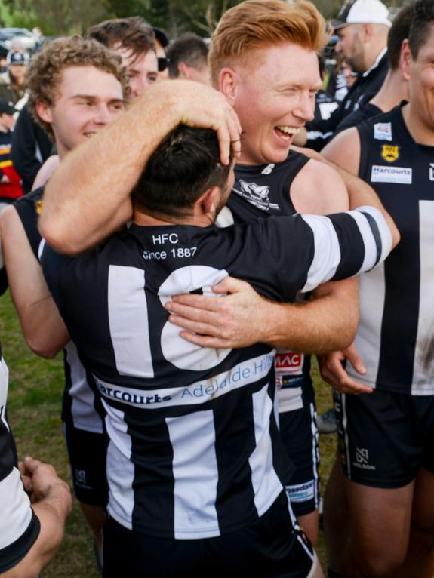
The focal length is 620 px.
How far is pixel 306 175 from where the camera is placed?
2.27 metres

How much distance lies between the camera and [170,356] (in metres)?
1.70

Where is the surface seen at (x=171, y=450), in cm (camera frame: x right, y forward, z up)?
(-13, 177, -46)

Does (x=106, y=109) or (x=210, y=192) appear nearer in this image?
(x=210, y=192)

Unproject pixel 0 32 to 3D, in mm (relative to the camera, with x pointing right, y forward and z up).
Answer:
(-13468, 38336, 15977)

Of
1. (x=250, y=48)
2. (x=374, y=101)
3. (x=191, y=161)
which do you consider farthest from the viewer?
(x=374, y=101)

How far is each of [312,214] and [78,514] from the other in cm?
278

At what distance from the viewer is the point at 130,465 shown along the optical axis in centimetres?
183

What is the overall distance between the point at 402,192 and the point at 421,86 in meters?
0.43

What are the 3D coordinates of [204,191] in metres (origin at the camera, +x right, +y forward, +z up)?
(-0.04, 1.69, 0.27)

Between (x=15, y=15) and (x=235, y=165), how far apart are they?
215ft

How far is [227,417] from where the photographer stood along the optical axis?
1.78 m

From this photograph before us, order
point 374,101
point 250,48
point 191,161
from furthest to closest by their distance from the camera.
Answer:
point 374,101 → point 250,48 → point 191,161

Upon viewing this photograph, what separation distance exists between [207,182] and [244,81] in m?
0.76

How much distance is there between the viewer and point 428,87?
2512 millimetres

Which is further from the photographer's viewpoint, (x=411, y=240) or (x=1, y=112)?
(x=1, y=112)

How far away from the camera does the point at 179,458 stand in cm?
177

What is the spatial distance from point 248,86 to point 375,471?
165cm

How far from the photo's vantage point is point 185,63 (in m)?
5.81

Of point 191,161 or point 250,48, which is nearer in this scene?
point 191,161

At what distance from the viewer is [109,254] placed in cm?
172

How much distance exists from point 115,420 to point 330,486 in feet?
5.53

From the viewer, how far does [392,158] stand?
102 inches
